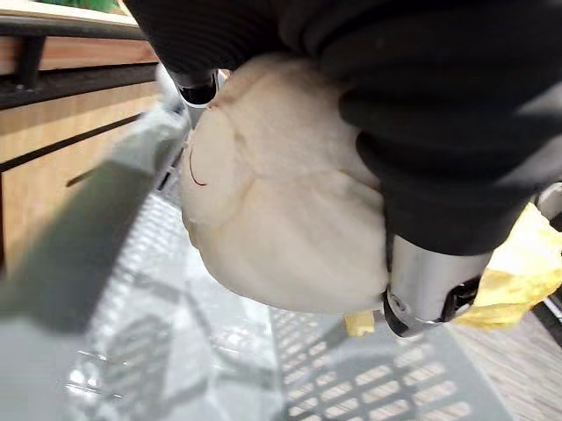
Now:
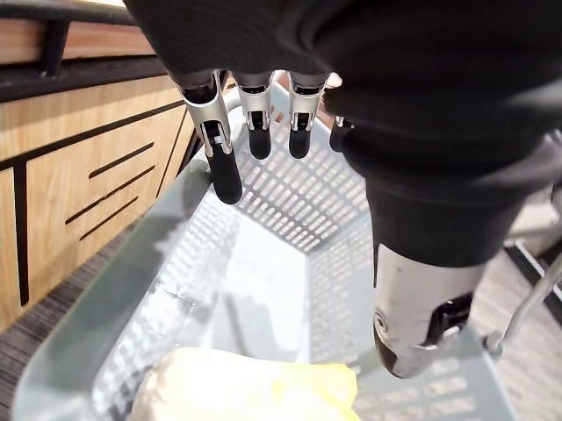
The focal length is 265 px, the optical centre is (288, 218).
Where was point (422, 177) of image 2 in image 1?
on the gripper
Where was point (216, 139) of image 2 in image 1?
moved
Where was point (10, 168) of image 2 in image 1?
out of view
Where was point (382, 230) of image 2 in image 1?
on the gripper
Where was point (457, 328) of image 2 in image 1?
moved
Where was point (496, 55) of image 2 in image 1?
on the gripper
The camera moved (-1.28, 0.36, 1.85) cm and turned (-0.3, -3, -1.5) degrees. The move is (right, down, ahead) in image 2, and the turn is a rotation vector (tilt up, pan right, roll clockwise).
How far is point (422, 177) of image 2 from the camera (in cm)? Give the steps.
Same point in image 1: it moves with the camera, so can't triangulate
Estimated depth ≈ 6.0 cm
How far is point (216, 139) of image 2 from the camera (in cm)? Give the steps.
Same point in image 1: it moved, so can't triangulate
Estimated depth ≈ 13.2 cm
